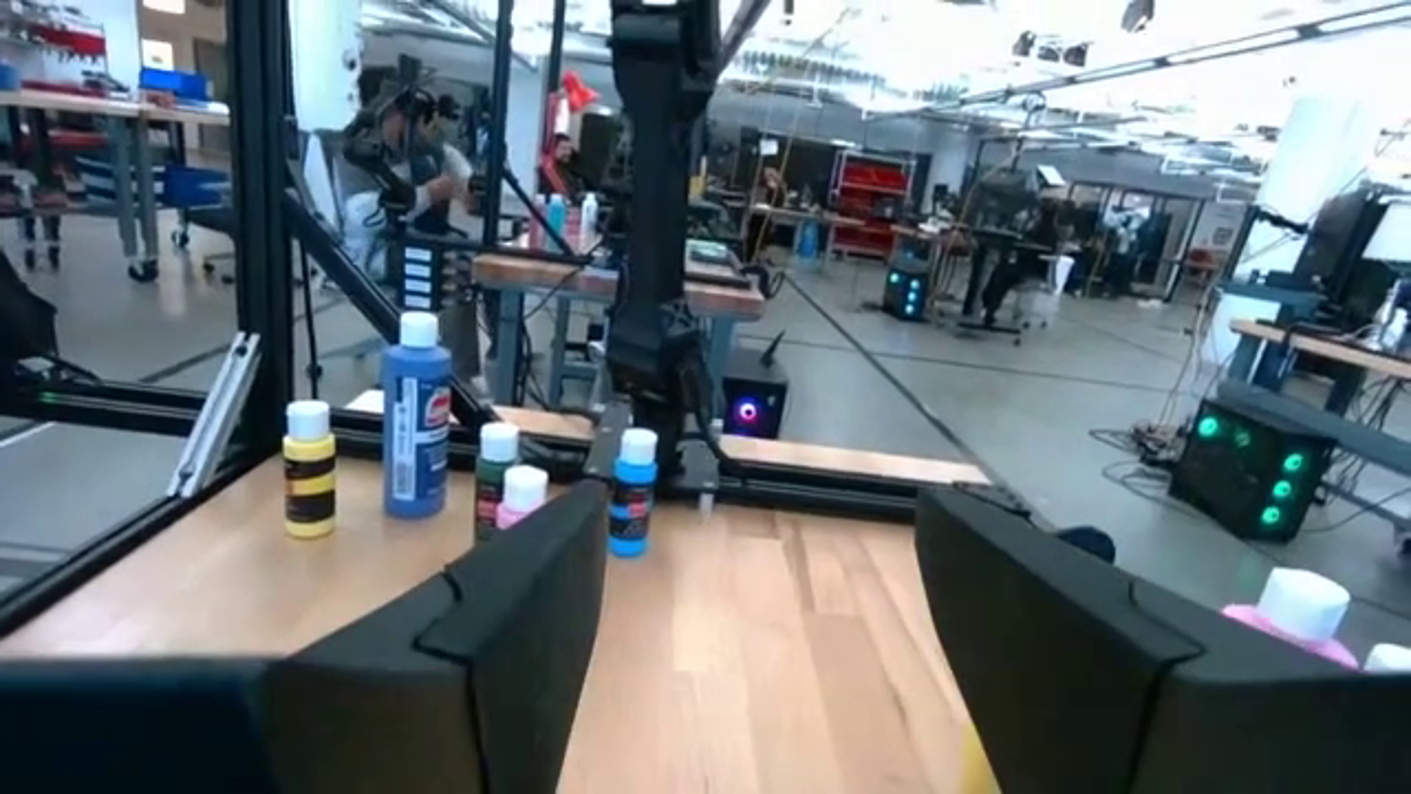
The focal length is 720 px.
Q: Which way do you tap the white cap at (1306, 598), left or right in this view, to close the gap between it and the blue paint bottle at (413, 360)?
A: left
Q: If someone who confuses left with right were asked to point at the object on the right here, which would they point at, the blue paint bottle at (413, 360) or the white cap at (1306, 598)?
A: the blue paint bottle
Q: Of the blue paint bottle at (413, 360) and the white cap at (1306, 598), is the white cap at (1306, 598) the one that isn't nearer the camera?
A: no
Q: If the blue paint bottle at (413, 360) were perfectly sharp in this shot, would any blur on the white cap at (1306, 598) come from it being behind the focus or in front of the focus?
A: in front of the focus
